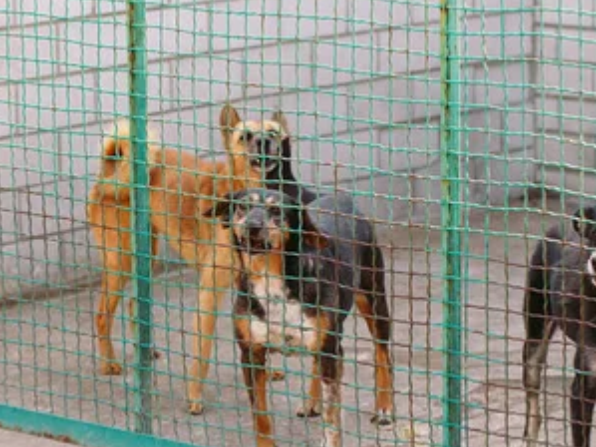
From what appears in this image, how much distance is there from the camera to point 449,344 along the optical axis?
37.3 ft

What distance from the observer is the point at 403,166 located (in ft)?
69.0

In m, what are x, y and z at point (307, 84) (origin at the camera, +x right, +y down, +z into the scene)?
(0.05, -0.71, 19.68)

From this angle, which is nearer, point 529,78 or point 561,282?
point 561,282

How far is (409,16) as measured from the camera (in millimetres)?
18995

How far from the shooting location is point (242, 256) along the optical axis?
13.2 m

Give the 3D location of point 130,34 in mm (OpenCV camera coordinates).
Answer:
(-554, -623, 12674)

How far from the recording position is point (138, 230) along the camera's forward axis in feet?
42.6

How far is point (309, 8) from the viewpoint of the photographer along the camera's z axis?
19.8 m

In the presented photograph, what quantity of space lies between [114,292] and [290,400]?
1206mm

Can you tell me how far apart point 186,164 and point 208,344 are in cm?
127

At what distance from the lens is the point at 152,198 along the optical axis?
15498mm

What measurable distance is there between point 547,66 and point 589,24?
46 cm

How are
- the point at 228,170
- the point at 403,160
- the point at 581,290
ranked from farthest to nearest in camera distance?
the point at 403,160
the point at 228,170
the point at 581,290

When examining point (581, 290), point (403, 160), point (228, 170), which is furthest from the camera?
point (403, 160)

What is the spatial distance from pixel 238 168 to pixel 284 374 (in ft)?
6.09

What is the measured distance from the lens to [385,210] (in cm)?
2069

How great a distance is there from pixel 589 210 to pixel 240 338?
1.78 m

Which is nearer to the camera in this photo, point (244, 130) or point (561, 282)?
point (561, 282)

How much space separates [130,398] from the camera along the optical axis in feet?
50.4

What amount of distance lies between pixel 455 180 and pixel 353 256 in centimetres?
194

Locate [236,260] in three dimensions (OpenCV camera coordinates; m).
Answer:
(-0.21, 0.13, 13.31)

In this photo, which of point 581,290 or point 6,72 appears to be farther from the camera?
point 6,72
